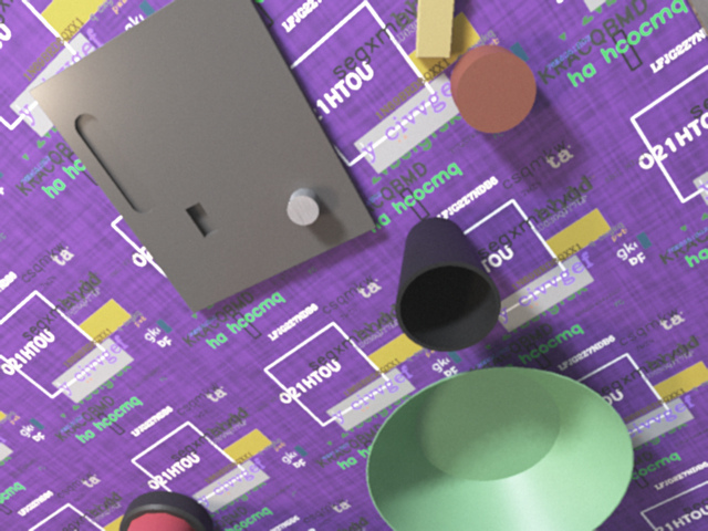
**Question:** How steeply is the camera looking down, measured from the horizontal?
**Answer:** 63 degrees.

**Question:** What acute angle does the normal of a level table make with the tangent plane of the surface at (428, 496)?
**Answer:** 38 degrees.

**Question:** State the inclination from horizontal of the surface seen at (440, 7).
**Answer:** 0 degrees.

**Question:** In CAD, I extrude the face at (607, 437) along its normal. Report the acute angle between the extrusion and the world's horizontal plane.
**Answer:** 37 degrees.

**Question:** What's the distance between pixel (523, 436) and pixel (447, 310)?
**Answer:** 184mm.

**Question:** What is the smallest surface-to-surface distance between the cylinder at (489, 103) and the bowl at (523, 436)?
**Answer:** 169mm.

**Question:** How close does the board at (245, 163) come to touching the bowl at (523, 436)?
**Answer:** 124mm.

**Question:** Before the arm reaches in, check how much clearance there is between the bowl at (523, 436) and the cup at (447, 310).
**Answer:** 46mm.

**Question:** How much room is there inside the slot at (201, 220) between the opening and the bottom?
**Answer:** 7mm.

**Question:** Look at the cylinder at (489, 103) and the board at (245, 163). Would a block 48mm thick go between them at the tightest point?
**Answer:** Yes.

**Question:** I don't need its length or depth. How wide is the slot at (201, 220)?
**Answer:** 13mm.

